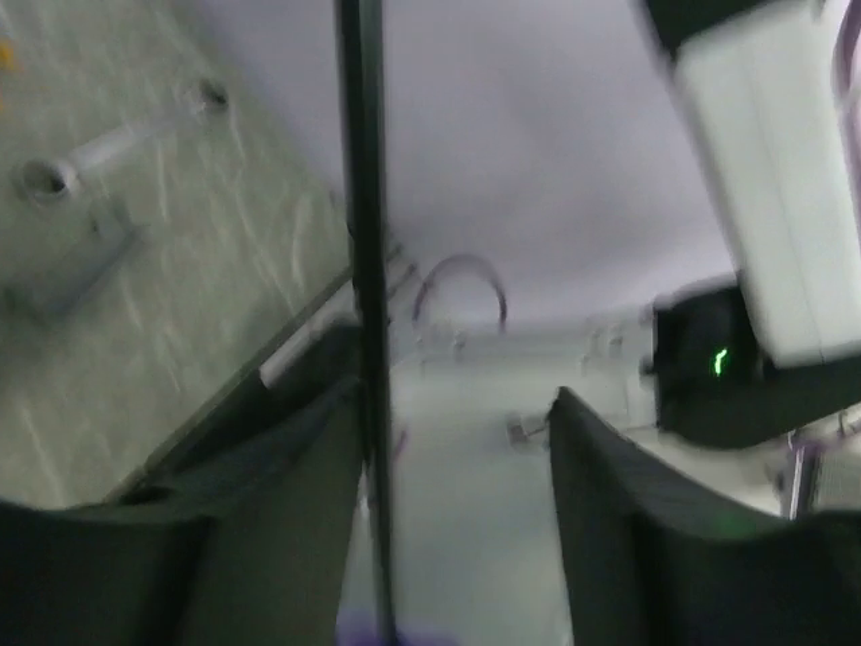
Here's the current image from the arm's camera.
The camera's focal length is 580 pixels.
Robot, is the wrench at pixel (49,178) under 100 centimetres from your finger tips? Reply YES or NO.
YES
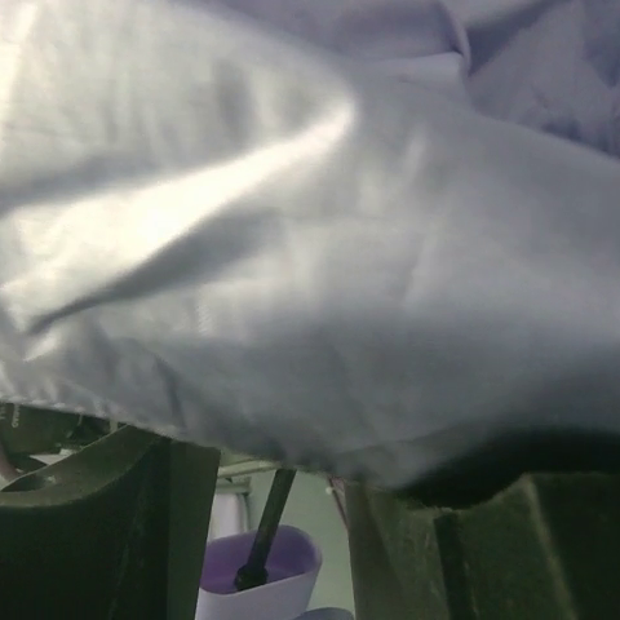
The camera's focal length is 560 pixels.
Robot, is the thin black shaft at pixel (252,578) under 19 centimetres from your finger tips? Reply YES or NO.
YES
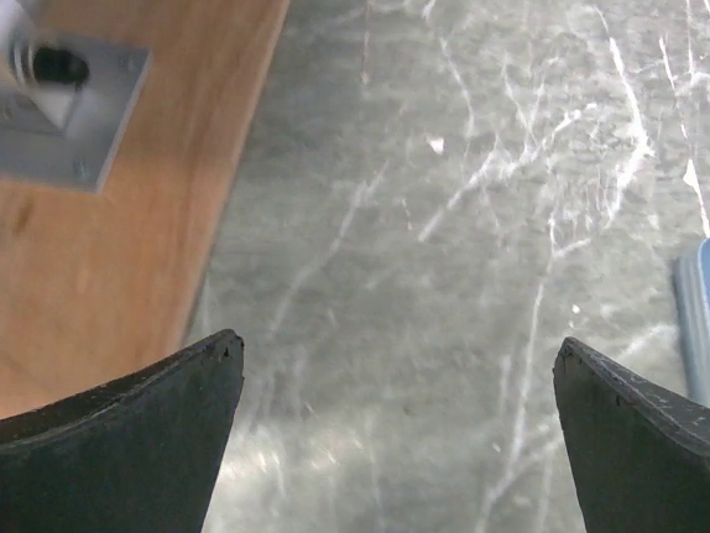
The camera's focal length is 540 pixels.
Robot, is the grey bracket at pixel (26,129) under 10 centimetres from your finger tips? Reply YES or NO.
NO
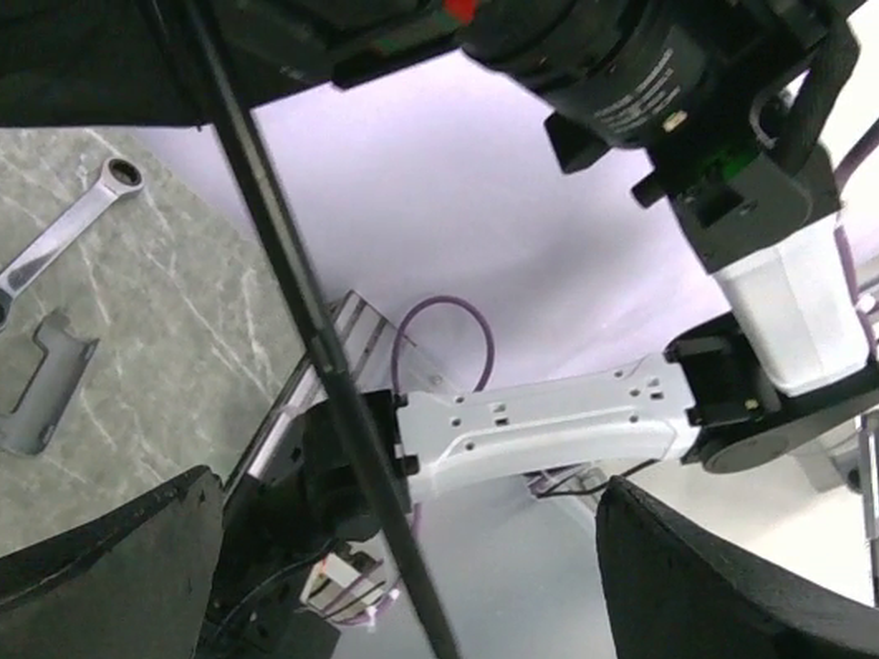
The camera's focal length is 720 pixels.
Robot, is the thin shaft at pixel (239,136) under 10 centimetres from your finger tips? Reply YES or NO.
YES
